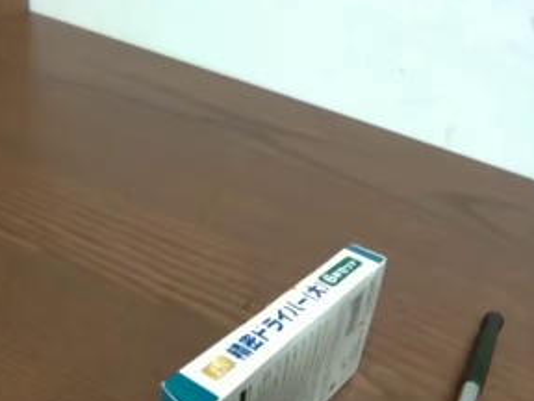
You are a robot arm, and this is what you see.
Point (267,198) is 0.0cm above the work surface.
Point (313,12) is 8.7cm above the work surface.
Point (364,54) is 6.4cm above the work surface.
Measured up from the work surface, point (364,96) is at 2.5cm.
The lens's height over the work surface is 24.2cm.
